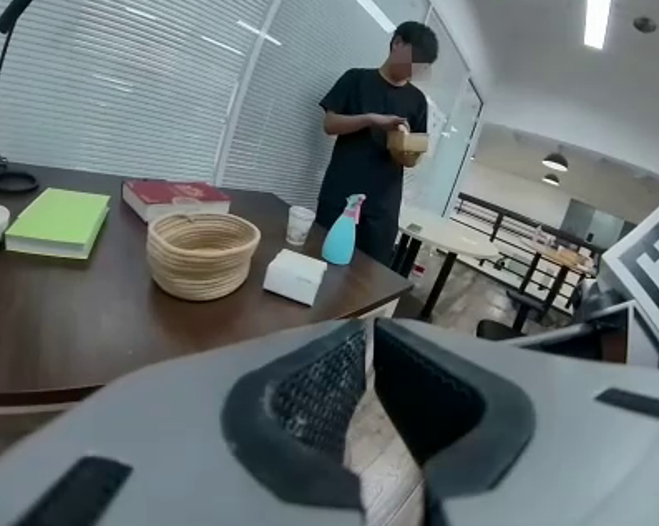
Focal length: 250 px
Does the basket at x=203, y=251 lie farther from the camera than the point at x=437, y=304? Format: JSON Answer: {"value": false}
What's the camera depth reading for the point at x=200, y=135 (millimetres)? Format: JSON Answer: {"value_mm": 862}
Is it the case that the point at x=155, y=185 lies farther from the camera than the point at x=196, y=345? Format: JSON Answer: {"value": true}
Which has the lower depth value, the point at x=485, y=256 or the point at x=450, y=95? Format: JSON Answer: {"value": "point at x=485, y=256"}
Checking: how far is the point at x=231, y=108 from my camera right now (millimetres)? Format: JSON Answer: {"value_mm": 870}
